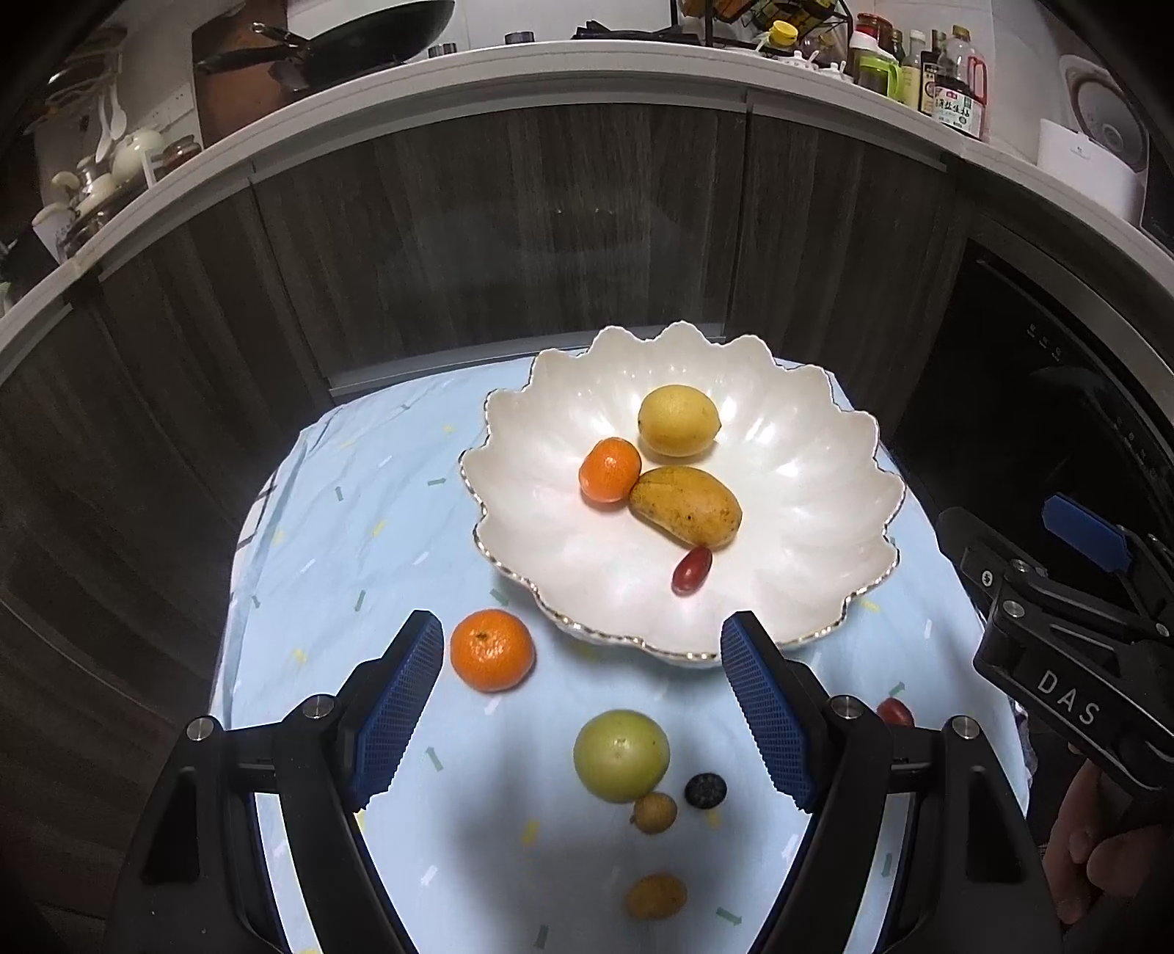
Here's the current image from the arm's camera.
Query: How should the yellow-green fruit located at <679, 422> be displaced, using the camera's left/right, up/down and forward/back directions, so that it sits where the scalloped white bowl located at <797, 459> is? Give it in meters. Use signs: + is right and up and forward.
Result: +0.102, -0.022, +0.017
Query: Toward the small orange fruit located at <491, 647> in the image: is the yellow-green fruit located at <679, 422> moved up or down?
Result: down
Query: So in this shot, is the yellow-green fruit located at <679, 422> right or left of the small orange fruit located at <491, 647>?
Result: right
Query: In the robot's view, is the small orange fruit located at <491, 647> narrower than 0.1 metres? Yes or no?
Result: yes
